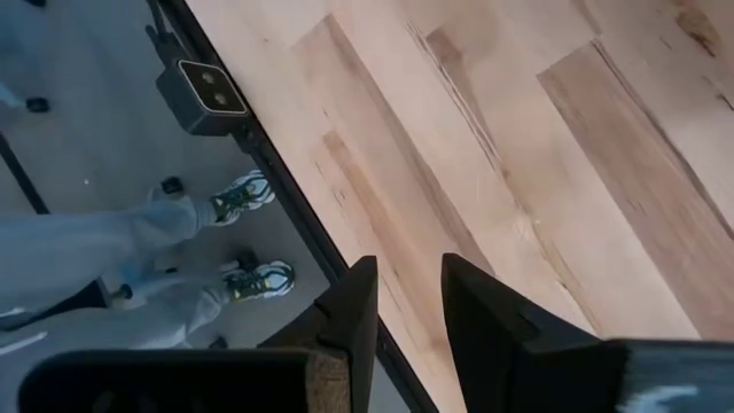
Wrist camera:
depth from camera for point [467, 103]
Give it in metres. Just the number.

0.252

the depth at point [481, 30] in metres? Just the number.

0.242

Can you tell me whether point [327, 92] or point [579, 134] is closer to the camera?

point [579, 134]

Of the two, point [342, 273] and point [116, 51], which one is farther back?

point [116, 51]

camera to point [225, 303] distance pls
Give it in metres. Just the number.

1.381

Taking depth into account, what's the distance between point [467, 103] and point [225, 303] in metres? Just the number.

1.354

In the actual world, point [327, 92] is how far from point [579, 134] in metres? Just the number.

0.176

